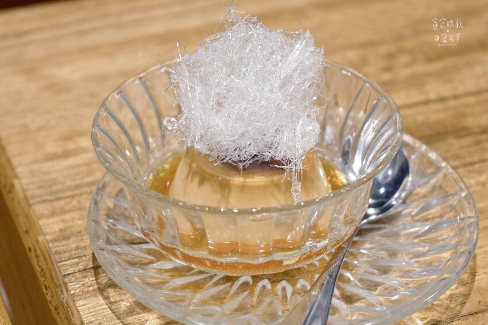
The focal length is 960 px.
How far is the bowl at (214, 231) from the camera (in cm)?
38.7
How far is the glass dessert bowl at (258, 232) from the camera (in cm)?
38.7
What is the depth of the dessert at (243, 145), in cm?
37.3
